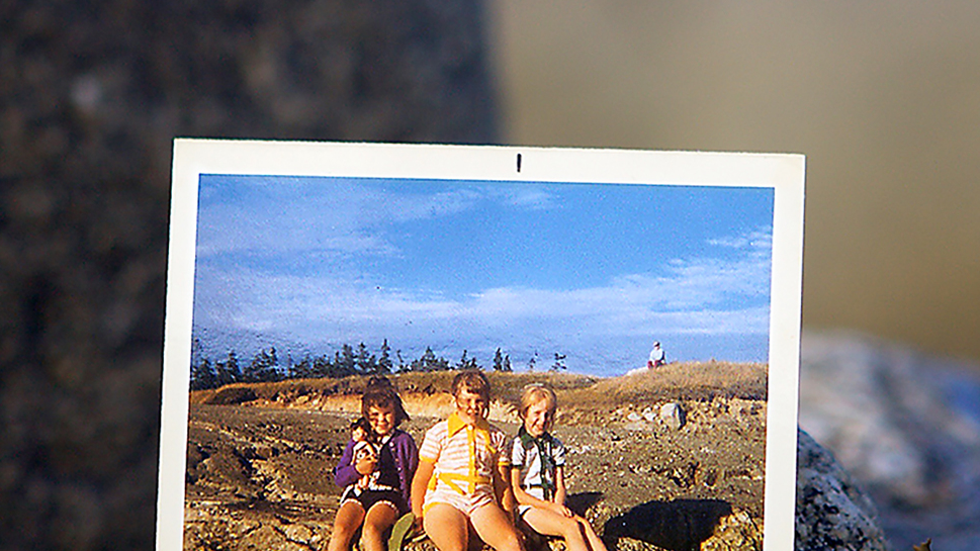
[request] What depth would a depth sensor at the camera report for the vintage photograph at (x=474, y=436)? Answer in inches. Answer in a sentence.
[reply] The z-distance from the camera to the vintage photograph at (x=474, y=436) is 9.4 inches.
